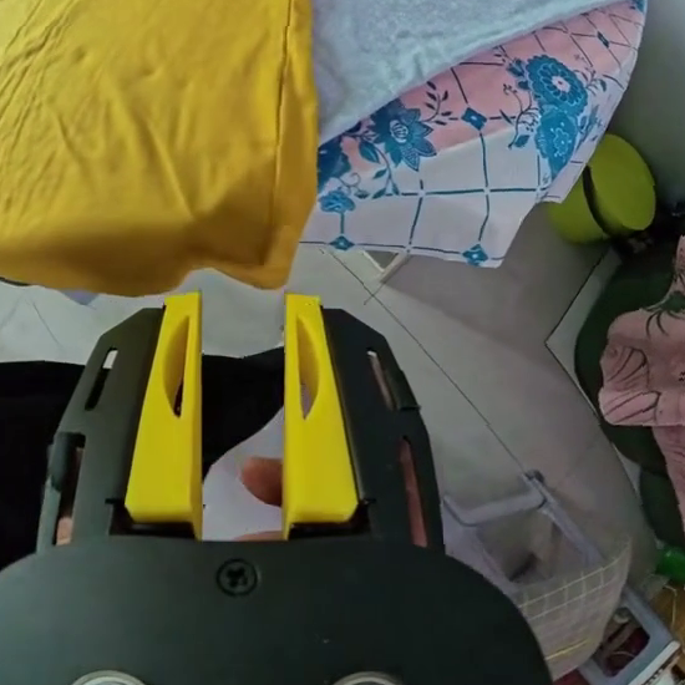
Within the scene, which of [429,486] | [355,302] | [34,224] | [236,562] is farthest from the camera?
[355,302]

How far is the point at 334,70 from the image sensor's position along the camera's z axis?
175mm

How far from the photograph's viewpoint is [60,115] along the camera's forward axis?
6.50 inches

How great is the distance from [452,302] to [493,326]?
0.164 m

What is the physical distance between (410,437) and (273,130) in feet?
0.555

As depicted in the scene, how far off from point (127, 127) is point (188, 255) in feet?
0.327

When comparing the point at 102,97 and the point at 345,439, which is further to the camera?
the point at 102,97

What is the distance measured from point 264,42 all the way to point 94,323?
1259 mm

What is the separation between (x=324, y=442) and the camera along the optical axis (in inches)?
2.94

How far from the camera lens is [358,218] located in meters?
0.204

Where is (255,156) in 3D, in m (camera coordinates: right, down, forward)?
(-0.043, -0.101, 0.167)

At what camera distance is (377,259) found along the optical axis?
3.423ft

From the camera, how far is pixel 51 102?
16.4 centimetres

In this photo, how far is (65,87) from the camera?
0.541ft

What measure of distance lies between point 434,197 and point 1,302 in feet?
5.824

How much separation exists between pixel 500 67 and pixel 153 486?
0.962 feet

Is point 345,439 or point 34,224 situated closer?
point 345,439

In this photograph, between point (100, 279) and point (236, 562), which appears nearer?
point (236, 562)

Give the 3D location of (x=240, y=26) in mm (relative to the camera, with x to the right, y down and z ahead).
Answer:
(-54, -214, 169)

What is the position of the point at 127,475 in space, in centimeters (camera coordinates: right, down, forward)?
(-4.1, 2.8, 5.8)

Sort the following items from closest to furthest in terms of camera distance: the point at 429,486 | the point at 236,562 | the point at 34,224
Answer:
the point at 236,562
the point at 429,486
the point at 34,224

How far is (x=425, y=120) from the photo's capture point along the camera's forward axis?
0.183 meters

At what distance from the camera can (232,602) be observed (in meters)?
0.043
